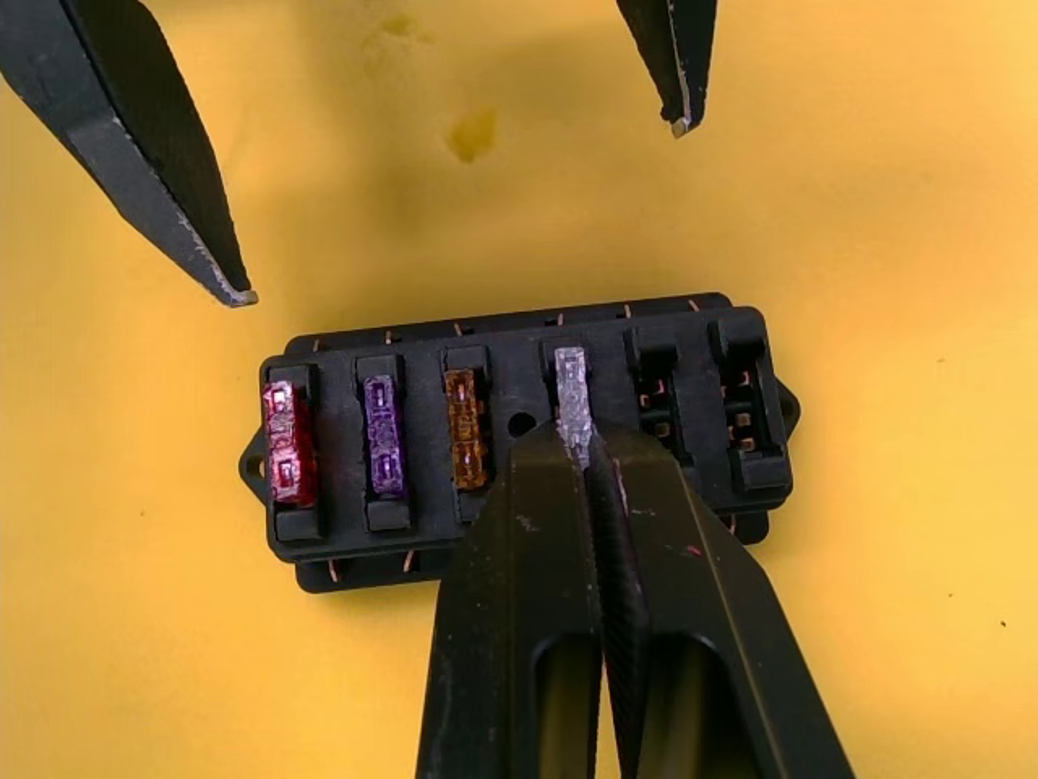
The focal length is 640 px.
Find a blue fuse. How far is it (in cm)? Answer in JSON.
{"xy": [380, 393], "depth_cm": 10.6}
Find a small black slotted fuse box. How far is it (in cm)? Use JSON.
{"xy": [383, 437], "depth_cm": 10.4}
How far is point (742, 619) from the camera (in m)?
0.061
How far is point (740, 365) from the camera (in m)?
0.110
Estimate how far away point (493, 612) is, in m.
0.061
